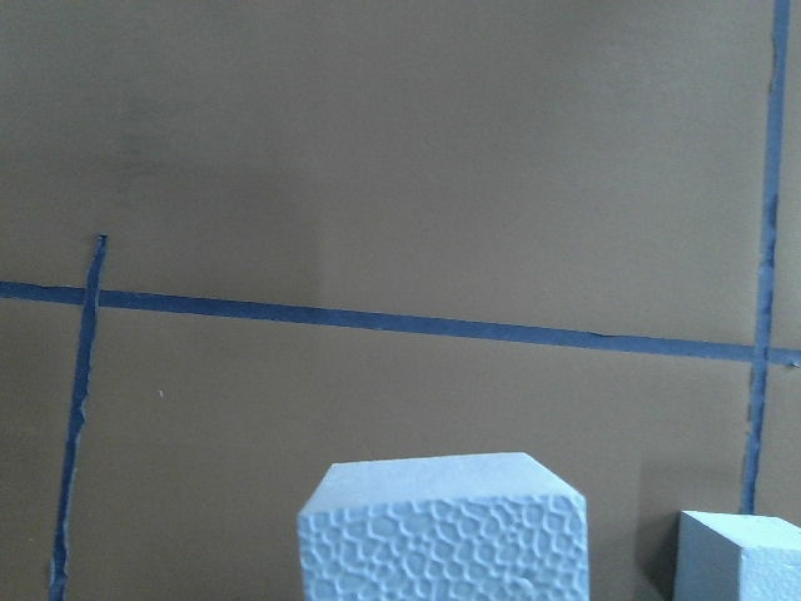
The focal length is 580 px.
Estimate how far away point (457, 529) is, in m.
0.134
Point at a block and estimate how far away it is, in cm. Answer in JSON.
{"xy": [457, 526], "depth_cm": 13.4}
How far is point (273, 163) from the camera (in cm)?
34.2
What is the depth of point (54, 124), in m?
0.338
